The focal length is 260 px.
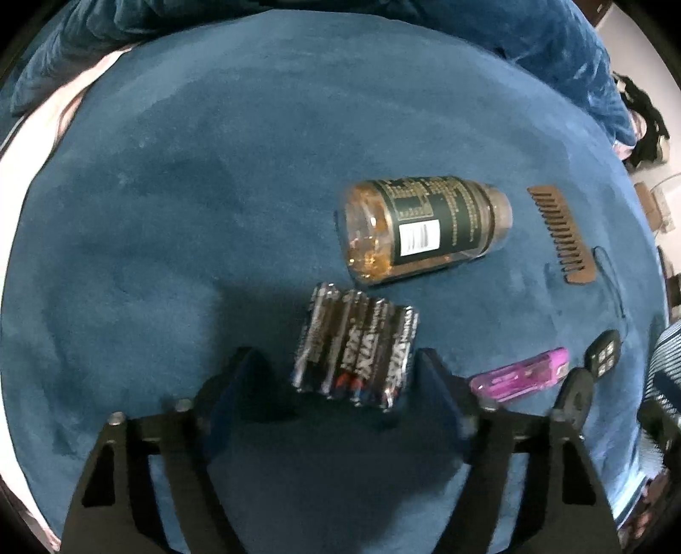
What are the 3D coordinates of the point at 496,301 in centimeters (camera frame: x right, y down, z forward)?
(9.1, 0.9, 13.1)

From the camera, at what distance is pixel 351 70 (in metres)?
0.189

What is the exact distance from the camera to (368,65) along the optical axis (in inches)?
7.71

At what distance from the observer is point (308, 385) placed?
94 millimetres

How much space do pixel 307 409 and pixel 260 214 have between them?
0.322 feet

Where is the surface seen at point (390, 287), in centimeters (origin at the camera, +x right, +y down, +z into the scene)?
(2.5, 0.1, 12.6)

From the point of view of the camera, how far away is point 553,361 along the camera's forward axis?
11.4 centimetres

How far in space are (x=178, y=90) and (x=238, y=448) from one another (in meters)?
0.292

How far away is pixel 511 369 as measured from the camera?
11.3cm

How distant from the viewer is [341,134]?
0.156m

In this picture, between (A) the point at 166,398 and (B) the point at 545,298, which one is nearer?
(A) the point at 166,398

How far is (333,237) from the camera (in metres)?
0.130

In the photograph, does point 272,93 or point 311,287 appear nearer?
point 311,287

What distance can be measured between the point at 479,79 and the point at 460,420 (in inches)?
14.81

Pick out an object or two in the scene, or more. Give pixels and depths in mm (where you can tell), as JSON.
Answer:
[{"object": "black remote", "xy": [602, 354]}, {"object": "wooden comb", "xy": [560, 232], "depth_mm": 154}, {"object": "purple lighter", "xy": [522, 375], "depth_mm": 112}, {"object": "clear pill bottle", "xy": [426, 226]}]

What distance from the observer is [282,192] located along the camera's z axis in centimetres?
13.5

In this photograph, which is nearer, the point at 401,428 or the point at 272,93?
the point at 401,428

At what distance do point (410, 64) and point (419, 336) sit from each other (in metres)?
0.287
